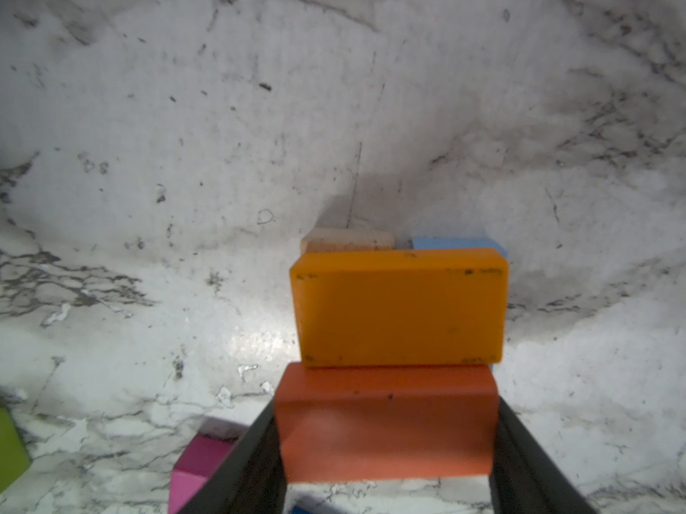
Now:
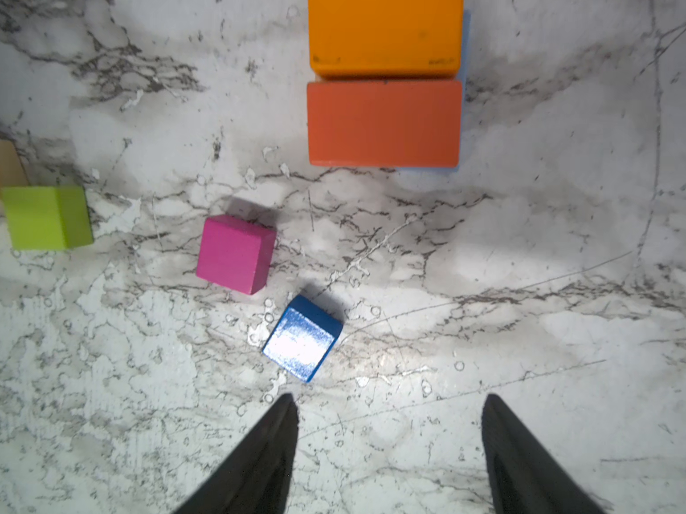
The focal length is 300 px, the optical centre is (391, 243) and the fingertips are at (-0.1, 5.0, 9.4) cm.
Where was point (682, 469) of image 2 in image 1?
out of view
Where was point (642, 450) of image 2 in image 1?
out of view
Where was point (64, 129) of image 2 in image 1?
out of view
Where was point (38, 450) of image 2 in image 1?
out of view
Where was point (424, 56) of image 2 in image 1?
[455, 354]
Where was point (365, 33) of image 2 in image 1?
[373, 327]
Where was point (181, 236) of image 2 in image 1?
[144, 454]
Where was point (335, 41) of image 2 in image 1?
[334, 338]
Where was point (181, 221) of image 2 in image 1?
[141, 440]
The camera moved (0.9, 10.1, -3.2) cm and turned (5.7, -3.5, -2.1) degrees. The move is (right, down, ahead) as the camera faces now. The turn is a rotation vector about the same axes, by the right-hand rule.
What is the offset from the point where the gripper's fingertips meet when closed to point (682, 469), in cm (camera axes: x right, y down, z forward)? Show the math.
Same point in image 1: out of view, so can't triangulate
Estimated depth ≈ 16.3 cm
Right of the camera ≈ 15.9 cm
Down from the camera ≈ 11.6 cm
Offset = (right, down, depth) − fingertips = (15.9, 11.6, 16.3) − (-0.1, 5.0, 9.4) = (16.0, 6.6, 6.9) cm
Would the fingertips close on that exact spot? no
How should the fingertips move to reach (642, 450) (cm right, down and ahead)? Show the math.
Same point in image 1: out of view, so can't triangulate
Estimated depth ≈ 16.3 cm
Right of the camera ≈ 13.7 cm
Down from the camera ≈ 10.6 cm
Offset = (right, down, depth) − fingertips = (13.7, 10.6, 16.3) − (-0.1, 5.0, 9.4) = (13.8, 5.6, 6.9) cm
Would the fingertips close on that exact spot? no
